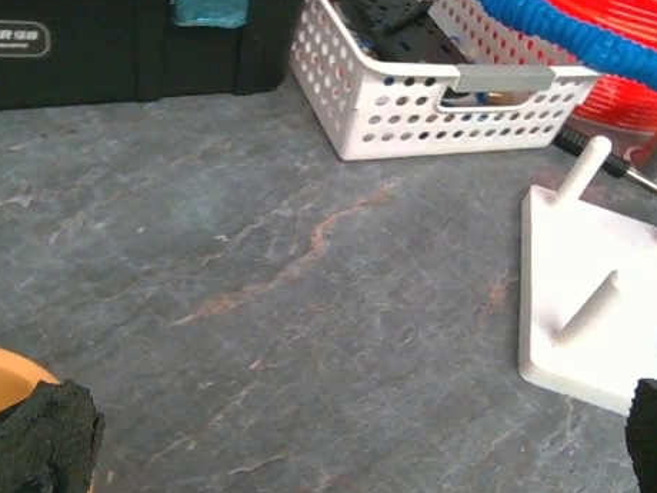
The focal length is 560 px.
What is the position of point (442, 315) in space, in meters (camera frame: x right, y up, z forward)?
(0.066, -0.039, 0.318)

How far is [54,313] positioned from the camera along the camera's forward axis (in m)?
0.28

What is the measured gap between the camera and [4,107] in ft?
1.17

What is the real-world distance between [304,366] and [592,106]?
0.39 metres

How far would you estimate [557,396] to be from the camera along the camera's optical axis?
29.2 centimetres

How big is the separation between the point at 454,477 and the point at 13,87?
1.094 feet

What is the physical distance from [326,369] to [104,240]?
141 mm

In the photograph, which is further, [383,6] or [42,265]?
[383,6]

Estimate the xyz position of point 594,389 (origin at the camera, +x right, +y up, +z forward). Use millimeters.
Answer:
(142, -76, 287)

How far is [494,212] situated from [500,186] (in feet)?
0.11

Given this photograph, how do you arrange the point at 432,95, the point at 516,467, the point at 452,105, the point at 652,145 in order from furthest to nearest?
1. the point at 652,145
2. the point at 452,105
3. the point at 432,95
4. the point at 516,467

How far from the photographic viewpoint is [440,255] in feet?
1.15

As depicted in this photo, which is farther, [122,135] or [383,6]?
[383,6]

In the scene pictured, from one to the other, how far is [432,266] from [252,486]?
0.17 meters

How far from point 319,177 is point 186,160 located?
8.8 centimetres

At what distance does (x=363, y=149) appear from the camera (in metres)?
0.39

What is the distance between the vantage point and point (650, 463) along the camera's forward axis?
3.38 inches

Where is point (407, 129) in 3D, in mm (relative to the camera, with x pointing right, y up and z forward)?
(56, 83, 392)

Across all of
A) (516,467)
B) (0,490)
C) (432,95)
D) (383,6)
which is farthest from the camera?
(383,6)

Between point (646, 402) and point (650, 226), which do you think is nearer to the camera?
point (646, 402)

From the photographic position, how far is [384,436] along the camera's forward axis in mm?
259

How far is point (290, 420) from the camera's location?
0.26m

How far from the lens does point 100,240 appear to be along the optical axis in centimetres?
31.1
